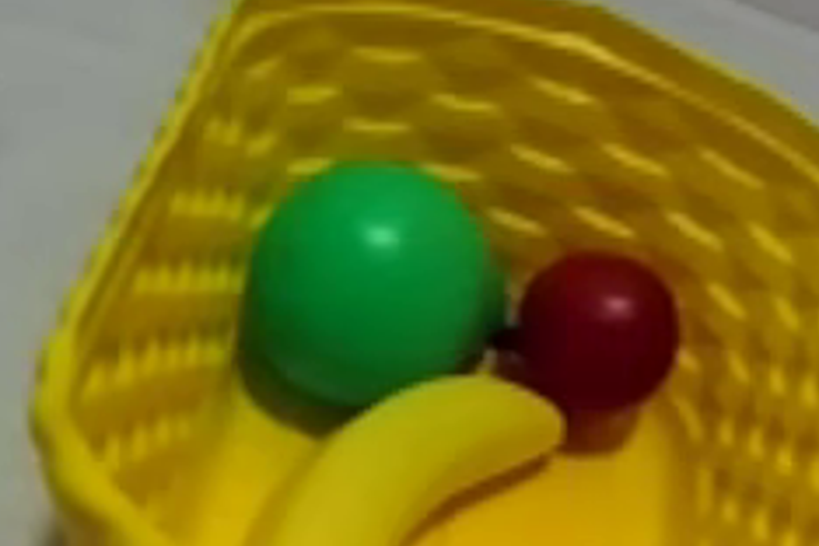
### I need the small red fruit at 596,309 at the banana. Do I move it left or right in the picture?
left

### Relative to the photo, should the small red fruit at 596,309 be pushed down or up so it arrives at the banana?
down

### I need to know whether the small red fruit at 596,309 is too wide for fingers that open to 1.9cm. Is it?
yes

